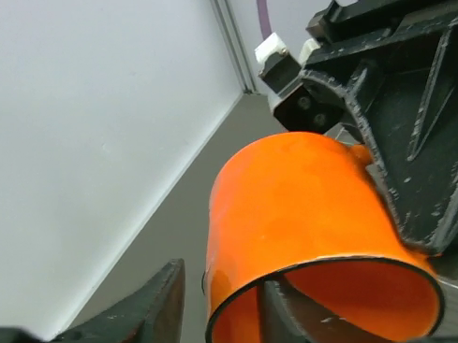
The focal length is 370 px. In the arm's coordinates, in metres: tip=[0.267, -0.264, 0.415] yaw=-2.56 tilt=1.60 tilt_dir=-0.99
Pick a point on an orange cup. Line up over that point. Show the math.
Orange cup: pixel (298, 211)
Where the gripper would land: (218, 268)
Offset right in the image ≈ 0.038 m
Offset up in the image ≈ 0.001 m
Image right, in the arm's axes = (cos(yaw), sin(yaw)) = (cos(-2.56), sin(-2.56)) = (-0.836, -0.549)
Image up, in the arm's axes = (-sin(yaw), cos(yaw)) = (0.549, -0.836)
Move = offset right * image right + offset up * image up = 0.038 * (-0.836, -0.549) + 0.001 * (0.549, -0.836) = (-0.031, -0.022) m
Target = tip + move = (0.267, -0.264) + (-0.031, -0.022) = (0.236, -0.286) m
Length of the move = sqrt((-0.031)^2 + (-0.022)^2) = 0.038 m
Lined up to begin with (within 0.02 m)? 0.038 >= 0.02, so no
